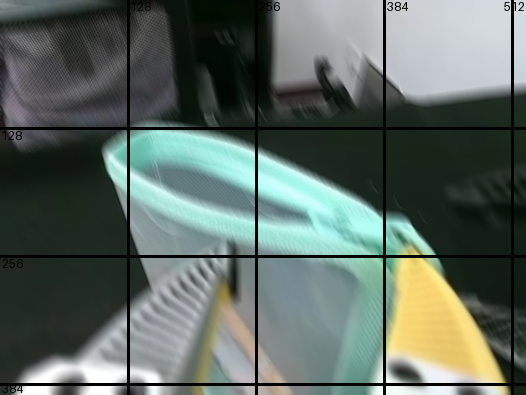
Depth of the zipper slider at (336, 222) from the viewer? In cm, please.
about 11.6 centimeters

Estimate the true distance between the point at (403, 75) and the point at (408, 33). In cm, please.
about 13.1 centimeters

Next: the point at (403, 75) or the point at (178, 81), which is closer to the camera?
the point at (178, 81)

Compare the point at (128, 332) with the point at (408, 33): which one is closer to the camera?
the point at (128, 332)

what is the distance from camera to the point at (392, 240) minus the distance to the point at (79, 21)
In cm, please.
about -47.1 centimeters

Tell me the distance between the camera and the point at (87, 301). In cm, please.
about 32.7 centimeters

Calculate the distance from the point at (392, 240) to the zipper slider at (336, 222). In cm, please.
about 1.7 centimeters

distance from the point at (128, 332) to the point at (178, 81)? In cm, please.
about 64.1 centimeters

